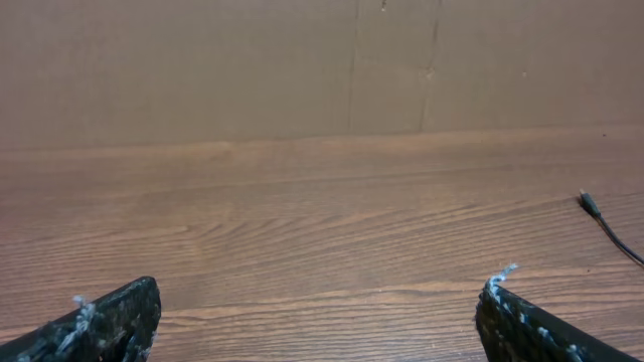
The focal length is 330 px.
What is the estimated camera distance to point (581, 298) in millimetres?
300

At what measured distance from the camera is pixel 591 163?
536 mm

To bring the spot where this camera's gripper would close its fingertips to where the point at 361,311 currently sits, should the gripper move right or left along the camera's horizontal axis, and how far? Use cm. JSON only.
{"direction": "right", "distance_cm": 3.5}

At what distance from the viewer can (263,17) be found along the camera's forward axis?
518mm

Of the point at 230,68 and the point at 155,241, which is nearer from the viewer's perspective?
the point at 155,241

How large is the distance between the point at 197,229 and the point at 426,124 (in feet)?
1.546

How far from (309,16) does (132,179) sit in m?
0.375

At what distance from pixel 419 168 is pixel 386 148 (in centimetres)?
8.4

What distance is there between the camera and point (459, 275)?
324 millimetres

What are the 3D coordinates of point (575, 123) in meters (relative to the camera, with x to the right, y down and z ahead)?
(0.540, -0.126, 0.692)

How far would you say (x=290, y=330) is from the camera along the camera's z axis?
0.271 meters

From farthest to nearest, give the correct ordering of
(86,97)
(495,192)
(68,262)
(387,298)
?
1. (86,97)
2. (495,192)
3. (68,262)
4. (387,298)

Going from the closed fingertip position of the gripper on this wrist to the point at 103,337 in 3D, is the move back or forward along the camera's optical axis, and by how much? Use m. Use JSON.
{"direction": "back", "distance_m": 0.024}

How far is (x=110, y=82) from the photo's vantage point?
53.4 cm

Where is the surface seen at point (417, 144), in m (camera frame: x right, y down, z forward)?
(0.172, -0.069, 0.598)

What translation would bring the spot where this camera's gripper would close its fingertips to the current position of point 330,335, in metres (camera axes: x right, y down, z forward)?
(0.007, 0.092, 0.173)

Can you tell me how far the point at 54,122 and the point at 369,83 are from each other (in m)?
0.549

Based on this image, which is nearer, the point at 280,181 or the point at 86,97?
the point at 280,181

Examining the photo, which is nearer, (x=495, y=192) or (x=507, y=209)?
(x=507, y=209)

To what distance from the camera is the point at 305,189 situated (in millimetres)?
461

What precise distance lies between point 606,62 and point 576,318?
0.603m

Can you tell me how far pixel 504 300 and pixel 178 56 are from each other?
576 mm

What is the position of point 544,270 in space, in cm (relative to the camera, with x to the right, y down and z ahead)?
(22.6, 9.1, 33.0)

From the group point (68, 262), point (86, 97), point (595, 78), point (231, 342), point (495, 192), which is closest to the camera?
point (231, 342)

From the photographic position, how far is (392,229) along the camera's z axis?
38.6cm

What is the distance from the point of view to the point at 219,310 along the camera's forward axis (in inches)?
11.32

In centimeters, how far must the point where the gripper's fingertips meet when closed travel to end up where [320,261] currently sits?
24.9
